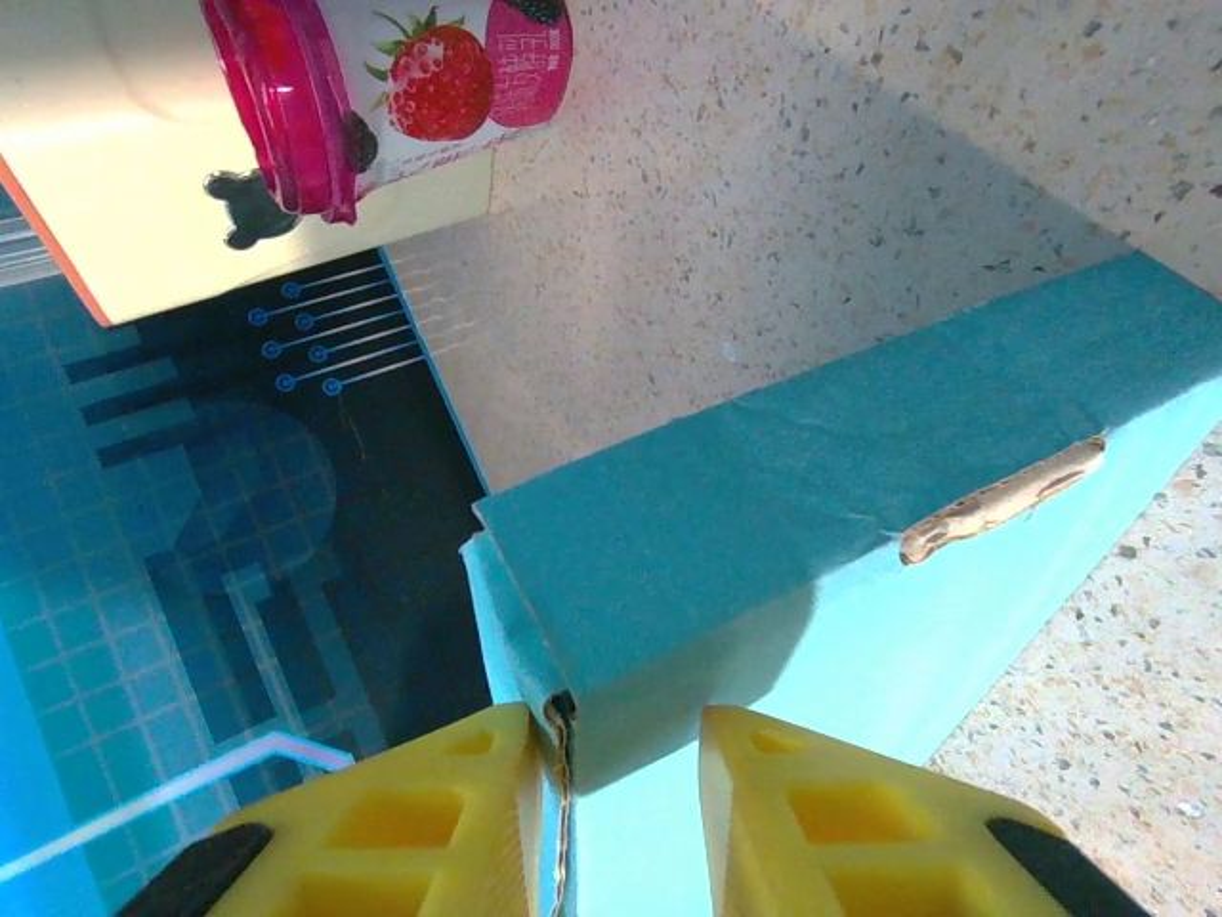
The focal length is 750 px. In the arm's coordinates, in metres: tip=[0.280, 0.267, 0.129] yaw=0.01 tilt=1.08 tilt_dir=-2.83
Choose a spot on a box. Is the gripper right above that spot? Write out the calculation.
Box: at (821, 516)
Where the gripper would land: (726, 689)
Error right in the picture ≈ -0.006 m, after correcting for the viewing angle (in raw pixels, the point is right of the landing spot)
Error up in the picture ≈ 0.018 m
Picture right, in the arm's axes = (cos(yaw), sin(yaw)) = (cos(0.01), sin(0.01)) = (1.000, 0.010)
Picture up, in the arm's axes = (-sin(yaw), cos(yaw)) = (-0.010, 1.000)
Move = error right * picture right + error up * picture up = -0.006 * (1.000, 0.010) + 0.018 * (-0.010, 1.000) = (-0.006, 0.018) m
New position = tip + move = (0.280, 0.267) + (-0.006, 0.018) = (0.274, 0.285) m
Distance to move = sqrt((-0.006)^2 + 0.018^2) = 0.019 m
Lined up (within 0.02 m)? 0.019 < 0.02, so yes
